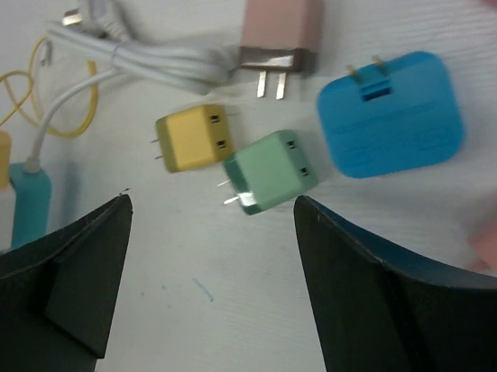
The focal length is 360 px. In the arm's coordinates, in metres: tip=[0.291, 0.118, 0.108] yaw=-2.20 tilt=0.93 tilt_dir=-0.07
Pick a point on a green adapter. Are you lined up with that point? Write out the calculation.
Green adapter: pixel (270, 172)
Going straight down, the gripper lands at: (282, 179)
Offset right in the image ~ -0.008 m
Offset up in the image ~ 0.003 m
Image right, in the arm's axes = (cos(yaw), sin(yaw)) = (cos(-2.20), sin(-2.20)) = (-0.589, -0.808)
Image up, in the arm's axes = (-sin(yaw), cos(yaw)) = (0.808, -0.589)
Move = offset right * image right + offset up * image up = -0.008 * (-0.589, -0.808) + 0.003 * (0.808, -0.589) = (0.007, 0.005) m
New position = tip + move = (0.291, 0.118) + (0.007, 0.005) = (0.298, 0.123) m
Distance to move = sqrt(0.007**2 + 0.005**2) = 0.009 m
Lined up (within 0.02 m)? 0.009 < 0.02, so yes
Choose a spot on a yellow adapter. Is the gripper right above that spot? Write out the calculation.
Yellow adapter: pixel (193, 138)
Going straight down, the gripper lands at: (282, 179)
Offset right in the image ~ -0.065 m
Offset up in the image ~ 0.021 m
Image right, in the arm's axes = (cos(yaw), sin(yaw)) = (cos(-2.20), sin(-2.20)) = (-0.589, -0.808)
Image up, in the arm's axes = (-sin(yaw), cos(yaw)) = (0.808, -0.589)
Move = offset right * image right + offset up * image up = -0.065 * (-0.589, -0.808) + 0.021 * (0.808, -0.589) = (0.055, 0.040) m
New position = tip + move = (0.291, 0.118) + (0.055, 0.040) = (0.346, 0.158) m
Distance to move = sqrt(0.055**2 + 0.040**2) = 0.068 m
Lined up (within 0.02 m)? 0.068 >= 0.02, so no
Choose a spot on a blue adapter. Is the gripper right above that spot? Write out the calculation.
Blue adapter: pixel (391, 116)
Going straight down, the gripper lands at: (282, 179)
Offset right in the image ~ 0.055 m
Offset up in the image ~ 0.036 m
Image right, in the arm's axes = (cos(yaw), sin(yaw)) = (cos(-2.20), sin(-2.20)) = (-0.589, -0.808)
Image up, in the arm's axes = (-sin(yaw), cos(yaw)) = (0.808, -0.589)
Move = offset right * image right + offset up * image up = 0.055 * (-0.589, -0.808) + 0.036 * (0.808, -0.589) = (-0.003, -0.066) m
New position = tip + move = (0.291, 0.118) + (-0.003, -0.066) = (0.288, 0.052) m
Distance to move = sqrt((-0.003)**2 + (-0.066)**2) = 0.066 m
Lined up (within 0.02 m)? 0.066 >= 0.02, so no
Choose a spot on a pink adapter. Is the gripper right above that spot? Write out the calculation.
Pink adapter: pixel (280, 25)
Going straight down, the gripper lands at: (282, 179)
Offset right in the image ~ -0.003 m
Offset up in the image ~ 0.086 m
Image right, in the arm's axes = (cos(yaw), sin(yaw)) = (cos(-2.20), sin(-2.20)) = (-0.589, -0.808)
Image up, in the arm's axes = (-sin(yaw), cos(yaw)) = (0.808, -0.589)
Move = offset right * image right + offset up * image up = -0.003 * (-0.589, -0.808) + 0.086 * (0.808, -0.589) = (0.071, -0.048) m
New position = tip + move = (0.291, 0.118) + (0.071, -0.048) = (0.362, 0.070) m
Distance to move = sqrt(0.071**2 + (-0.048)**2) = 0.086 m
Lined up (within 0.02 m)? 0.086 >= 0.02, so no
